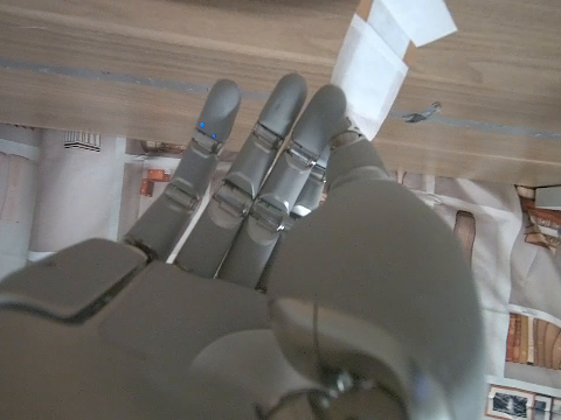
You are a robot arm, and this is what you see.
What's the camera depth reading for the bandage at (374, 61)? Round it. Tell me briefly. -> Approximately 13 centimetres.
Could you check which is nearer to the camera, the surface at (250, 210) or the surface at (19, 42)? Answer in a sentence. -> It's the surface at (250, 210).
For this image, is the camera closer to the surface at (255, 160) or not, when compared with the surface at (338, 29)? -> yes
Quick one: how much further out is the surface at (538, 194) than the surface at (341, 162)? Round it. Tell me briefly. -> 56 centimetres farther.
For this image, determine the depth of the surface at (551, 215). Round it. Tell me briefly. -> Looks like 67 centimetres.
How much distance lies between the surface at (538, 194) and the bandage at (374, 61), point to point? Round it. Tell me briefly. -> Somewhere around 77 centimetres.
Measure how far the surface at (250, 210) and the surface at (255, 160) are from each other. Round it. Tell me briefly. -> 2 centimetres
